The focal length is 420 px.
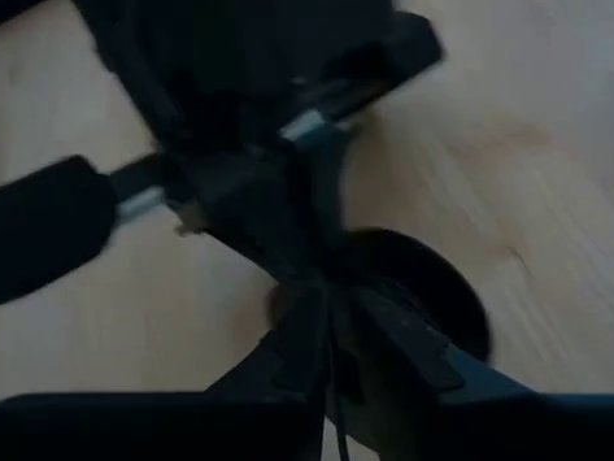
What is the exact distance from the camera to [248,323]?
0.641ft

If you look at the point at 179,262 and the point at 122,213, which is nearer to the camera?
the point at 122,213

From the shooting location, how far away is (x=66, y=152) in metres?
0.281

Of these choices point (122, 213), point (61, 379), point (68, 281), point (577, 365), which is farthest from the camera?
point (68, 281)

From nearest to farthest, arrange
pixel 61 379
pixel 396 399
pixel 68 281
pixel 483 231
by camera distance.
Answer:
pixel 396 399, pixel 483 231, pixel 61 379, pixel 68 281

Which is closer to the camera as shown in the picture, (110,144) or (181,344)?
(181,344)

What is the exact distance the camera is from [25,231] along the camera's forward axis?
102 millimetres

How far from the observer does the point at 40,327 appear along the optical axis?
225mm

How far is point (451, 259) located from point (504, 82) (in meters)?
0.101

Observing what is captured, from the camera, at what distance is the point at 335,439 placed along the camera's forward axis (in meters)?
0.164

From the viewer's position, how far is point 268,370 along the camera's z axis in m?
0.063

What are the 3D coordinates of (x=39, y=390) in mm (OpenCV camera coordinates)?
(-135, 81, 209)

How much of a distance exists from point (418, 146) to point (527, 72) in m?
0.068

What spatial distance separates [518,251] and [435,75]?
4.21 inches

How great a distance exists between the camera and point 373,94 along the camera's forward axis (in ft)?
0.572

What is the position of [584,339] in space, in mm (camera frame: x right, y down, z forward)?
(104, 41, 157)

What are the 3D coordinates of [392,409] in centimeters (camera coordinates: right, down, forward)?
(1.6, 3.3, 7.6)

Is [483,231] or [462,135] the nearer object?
[483,231]

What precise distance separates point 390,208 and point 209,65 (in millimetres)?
112

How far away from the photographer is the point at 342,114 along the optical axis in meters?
0.163

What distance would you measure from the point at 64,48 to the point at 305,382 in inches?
14.97

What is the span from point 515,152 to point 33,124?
32.2 centimetres

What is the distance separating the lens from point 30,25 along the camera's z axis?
368mm
